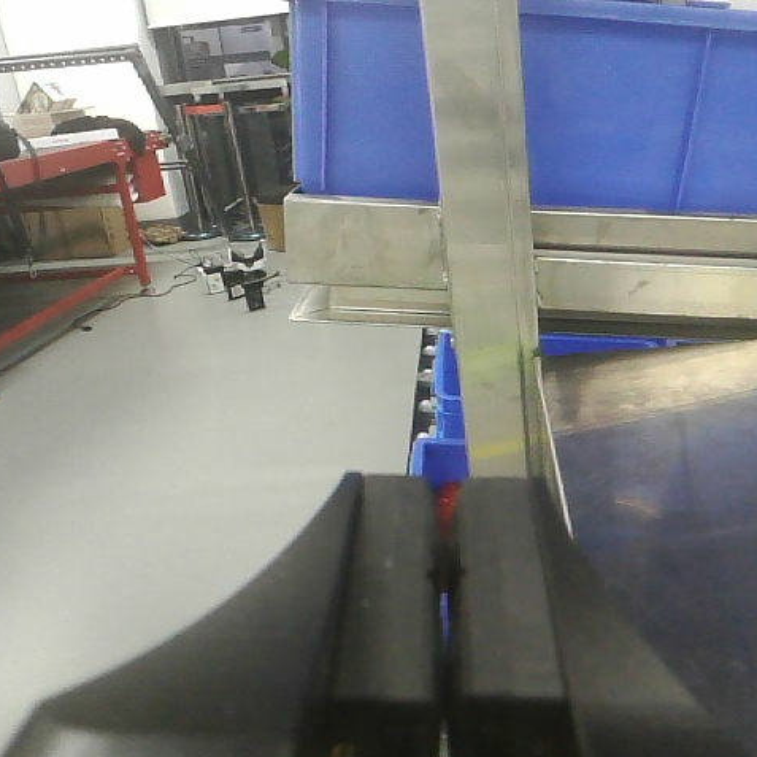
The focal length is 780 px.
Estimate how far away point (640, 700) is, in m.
0.068
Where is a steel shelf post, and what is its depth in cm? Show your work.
Location: (489, 240)
Edge pixels: (446, 254), (532, 246)
Apparent size = √((532 − 446)² + (254 − 246)²) = 86 px
Actual size ≈ 6.2 cm
Distance from the camera = focal length × actual size / apparent size = 780 × 6.2 / 86 = 56.2 cm
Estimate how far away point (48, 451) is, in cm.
227.1
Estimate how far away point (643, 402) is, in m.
0.498
